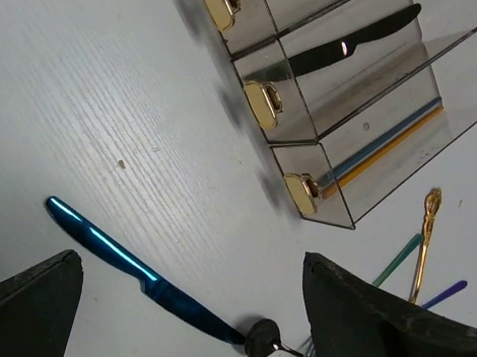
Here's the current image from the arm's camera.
Going 61 centimetres along the direction the fingers point: short of the black knife at pixel (x=337, y=50) still?
Answer: No
is the black knife at pixel (x=337, y=50) left of the jaws
Answer: No
